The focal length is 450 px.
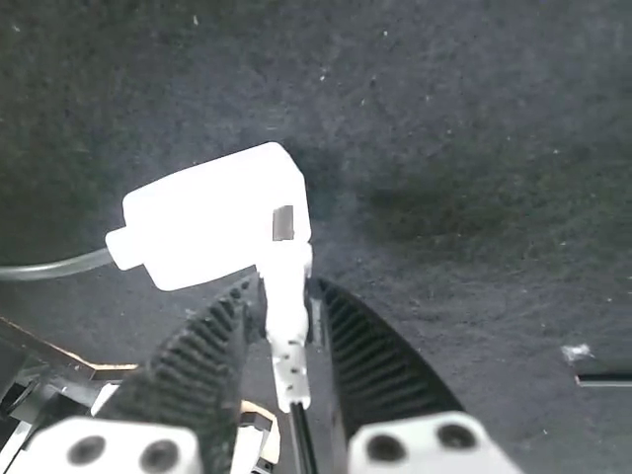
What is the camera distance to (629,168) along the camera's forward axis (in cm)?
12.0

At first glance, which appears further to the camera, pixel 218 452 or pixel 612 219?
pixel 612 219

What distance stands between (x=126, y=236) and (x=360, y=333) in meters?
0.078

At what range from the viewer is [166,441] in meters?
0.076

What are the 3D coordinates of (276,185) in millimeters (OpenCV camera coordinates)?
(-10, -14, 132)

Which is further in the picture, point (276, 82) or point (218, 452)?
point (276, 82)

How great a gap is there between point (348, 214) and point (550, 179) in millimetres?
59

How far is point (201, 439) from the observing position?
0.078 meters

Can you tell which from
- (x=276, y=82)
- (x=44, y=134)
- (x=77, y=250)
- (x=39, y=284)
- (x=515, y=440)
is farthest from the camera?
(x=515, y=440)

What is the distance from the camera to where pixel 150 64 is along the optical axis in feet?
0.405

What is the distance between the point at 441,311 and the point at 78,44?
0.483 ft

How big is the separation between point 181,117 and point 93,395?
0.211 meters

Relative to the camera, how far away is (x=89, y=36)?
0.121 meters

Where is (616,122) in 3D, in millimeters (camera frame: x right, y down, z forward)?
(77, -27, 112)

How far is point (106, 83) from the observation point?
13.0 cm

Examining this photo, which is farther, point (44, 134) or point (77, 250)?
point (77, 250)

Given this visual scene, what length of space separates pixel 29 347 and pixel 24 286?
5.4 cm

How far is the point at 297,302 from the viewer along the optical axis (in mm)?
125

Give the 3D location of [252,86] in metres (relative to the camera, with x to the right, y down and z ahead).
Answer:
(-0.016, -0.039, 0.122)

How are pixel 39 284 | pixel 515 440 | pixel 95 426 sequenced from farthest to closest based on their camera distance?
pixel 515 440 > pixel 39 284 > pixel 95 426

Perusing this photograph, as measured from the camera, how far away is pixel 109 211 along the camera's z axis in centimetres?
16.5

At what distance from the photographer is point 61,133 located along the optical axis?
0.145 meters

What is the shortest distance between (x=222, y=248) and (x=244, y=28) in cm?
6.4
